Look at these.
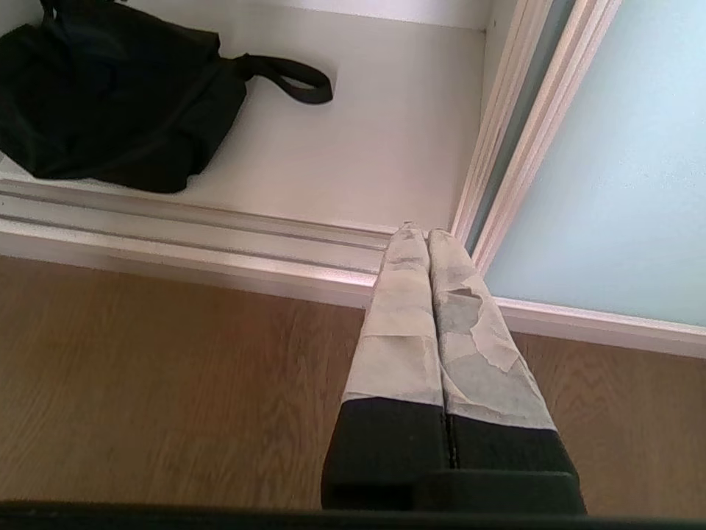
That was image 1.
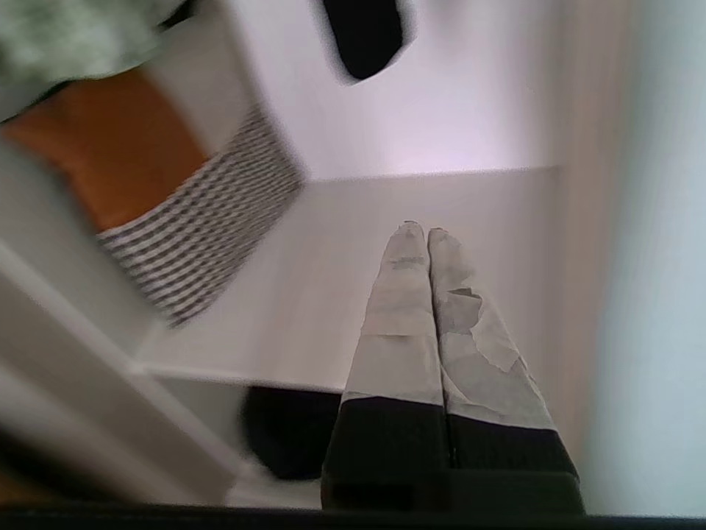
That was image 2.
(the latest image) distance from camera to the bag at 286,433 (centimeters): 107.8
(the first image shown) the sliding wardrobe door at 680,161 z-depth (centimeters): 38.3
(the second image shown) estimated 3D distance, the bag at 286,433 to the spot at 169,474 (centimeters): 25.1
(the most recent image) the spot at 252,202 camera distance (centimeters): 89.6
